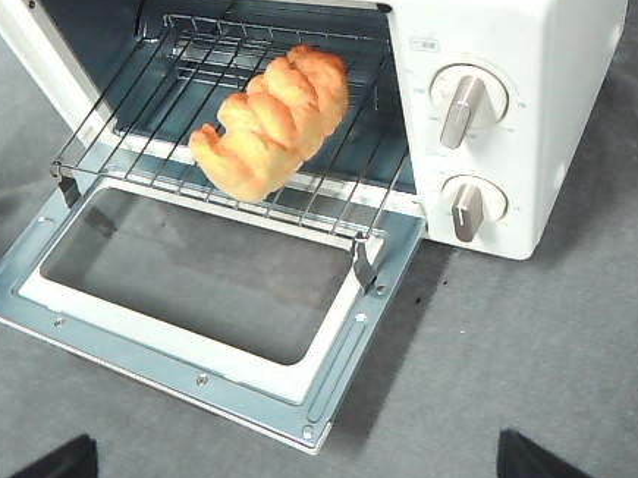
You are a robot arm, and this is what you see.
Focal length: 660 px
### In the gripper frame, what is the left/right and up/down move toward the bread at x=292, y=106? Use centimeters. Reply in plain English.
In the gripper's own frame, pointing the fingers straight at the bread at x=292, y=106 calls for a shift of 0.3cm to the left and 3.6cm up.

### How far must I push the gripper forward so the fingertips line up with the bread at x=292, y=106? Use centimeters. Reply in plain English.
Along where the gripper points, the separation between its tips and the bread at x=292, y=106 is 29.6cm.

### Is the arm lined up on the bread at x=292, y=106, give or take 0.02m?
No.

